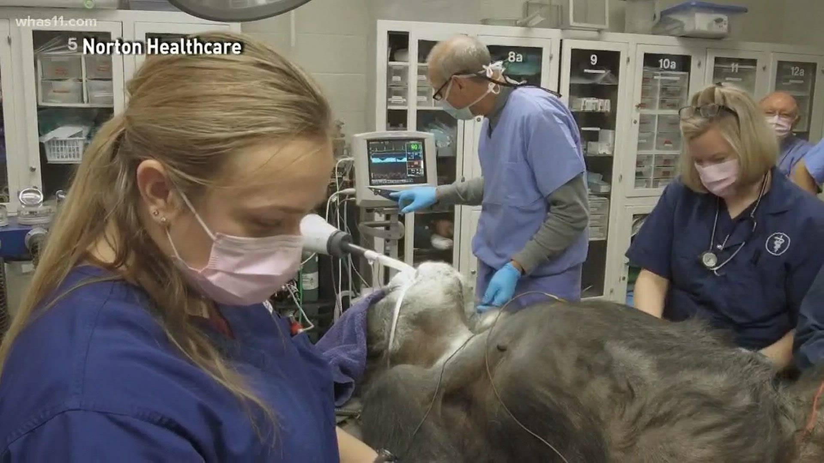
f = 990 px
the eyeglasses at <706, 111> camera distance: 2.56 meters
width across the patient monitor: 0.30 meters
the eyeglasses at <706, 111> span: 0.15 meters
the blue towel distance from lens: 2.29 meters
depth of the patient monitor: 3.43 meters
